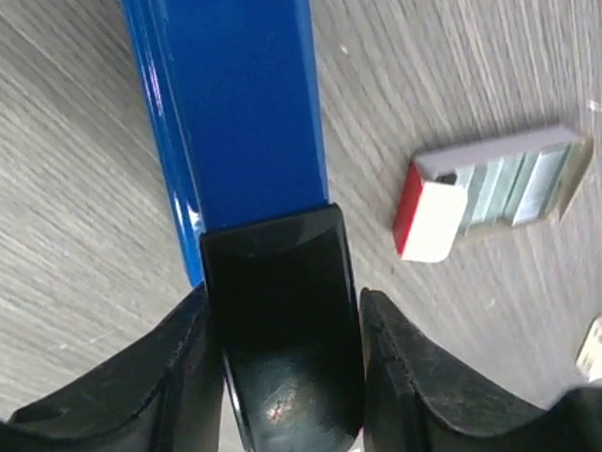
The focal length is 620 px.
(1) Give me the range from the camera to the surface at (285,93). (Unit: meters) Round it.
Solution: 0.11 meters.
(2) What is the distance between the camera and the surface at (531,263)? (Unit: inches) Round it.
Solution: 12 inches.
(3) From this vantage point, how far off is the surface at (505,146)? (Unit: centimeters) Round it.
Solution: 22 centimeters.
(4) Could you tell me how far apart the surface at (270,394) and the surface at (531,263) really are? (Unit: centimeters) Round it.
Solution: 21 centimeters.
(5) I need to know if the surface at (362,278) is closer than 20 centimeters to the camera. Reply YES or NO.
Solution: NO.
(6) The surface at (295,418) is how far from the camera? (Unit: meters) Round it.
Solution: 0.12 meters.
